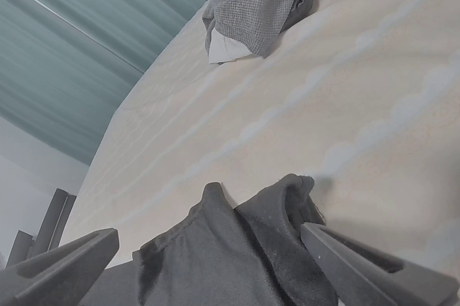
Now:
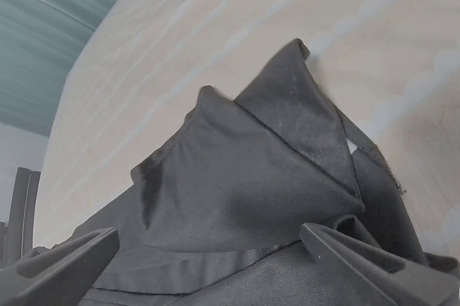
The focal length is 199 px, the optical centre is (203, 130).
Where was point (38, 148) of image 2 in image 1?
[78, 175]
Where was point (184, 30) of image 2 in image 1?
[208, 105]
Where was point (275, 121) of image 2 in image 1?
[269, 250]
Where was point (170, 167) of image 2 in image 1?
[169, 257]
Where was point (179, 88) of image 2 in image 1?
[192, 172]
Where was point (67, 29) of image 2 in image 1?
[117, 71]
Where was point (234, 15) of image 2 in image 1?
[254, 99]
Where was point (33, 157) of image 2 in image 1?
[72, 181]
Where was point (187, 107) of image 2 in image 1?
[193, 199]
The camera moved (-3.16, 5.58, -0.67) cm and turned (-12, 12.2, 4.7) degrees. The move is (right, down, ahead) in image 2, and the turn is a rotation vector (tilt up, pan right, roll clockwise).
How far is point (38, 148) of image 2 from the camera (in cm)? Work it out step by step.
Same point in image 1: (78, 175)
Lens distortion: too large to triangulate
Depth ≈ 196.6 cm
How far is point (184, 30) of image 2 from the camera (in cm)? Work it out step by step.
Same point in image 1: (208, 105)
Lens distortion: too large to triangulate
Depth ≈ 28.2 cm
